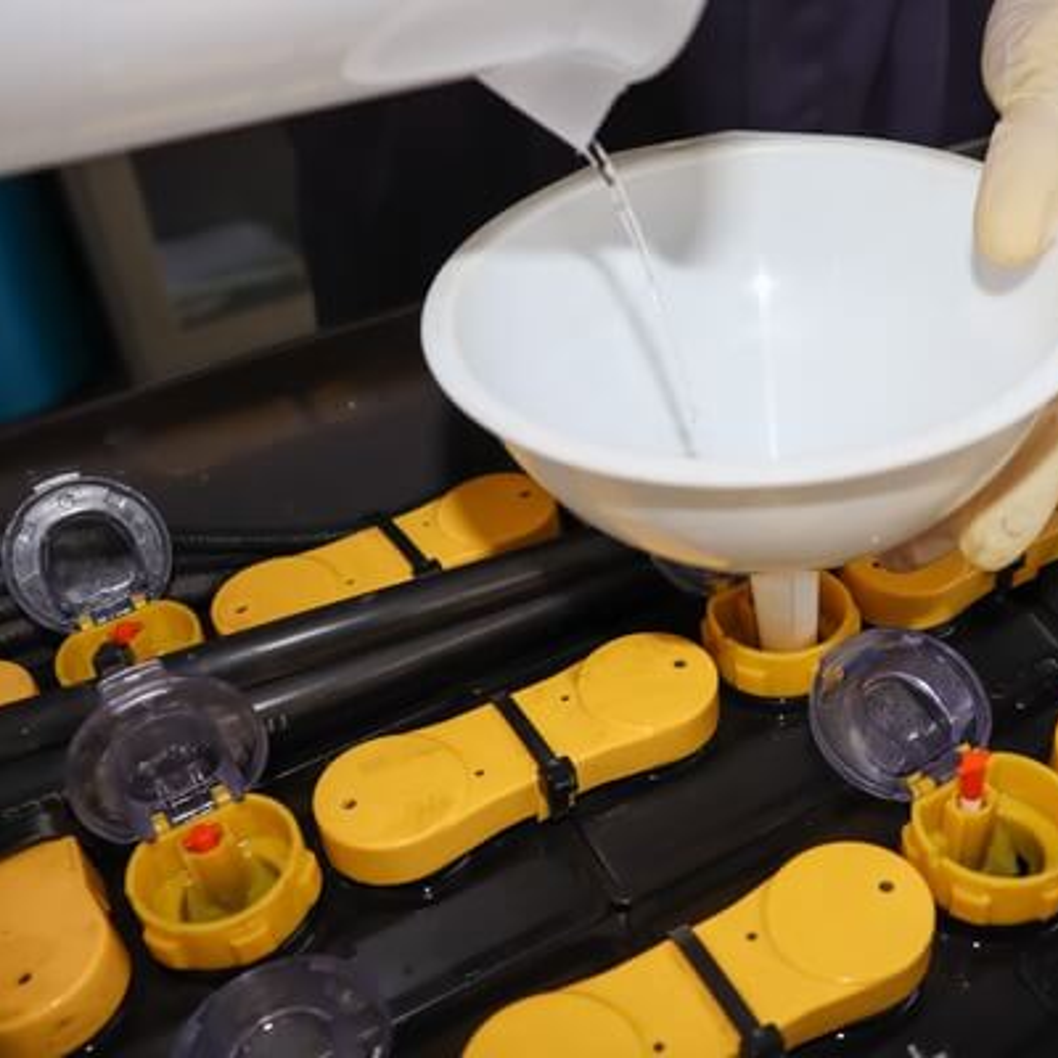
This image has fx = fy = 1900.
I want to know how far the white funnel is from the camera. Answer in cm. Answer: 45.3
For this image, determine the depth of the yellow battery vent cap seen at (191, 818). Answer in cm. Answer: 42.6
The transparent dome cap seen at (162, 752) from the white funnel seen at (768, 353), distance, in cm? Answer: 16.8
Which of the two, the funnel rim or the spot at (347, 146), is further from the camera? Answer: spot at (347, 146)
